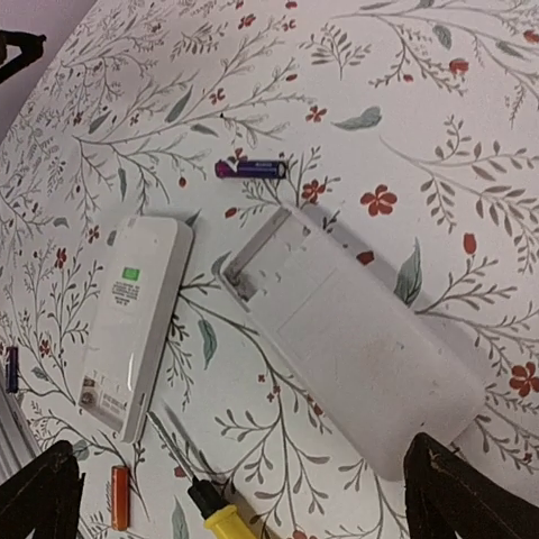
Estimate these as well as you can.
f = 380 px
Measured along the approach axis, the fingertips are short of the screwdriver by 27 mm.
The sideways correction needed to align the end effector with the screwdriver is 7 mm to the left.
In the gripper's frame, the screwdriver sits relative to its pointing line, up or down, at 88 mm down.
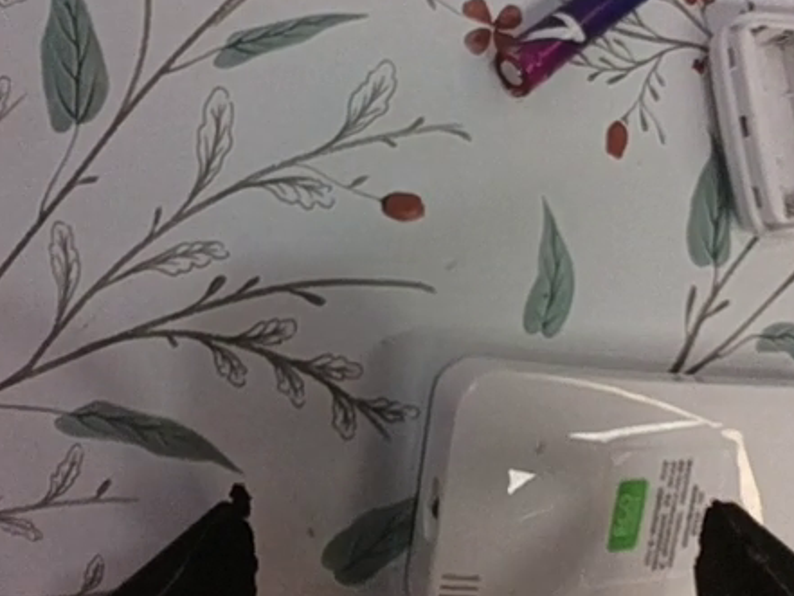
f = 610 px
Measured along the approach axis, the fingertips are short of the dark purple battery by 58 mm.
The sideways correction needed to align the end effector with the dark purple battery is 16 mm to the right.
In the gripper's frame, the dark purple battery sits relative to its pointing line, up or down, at 71 mm up.
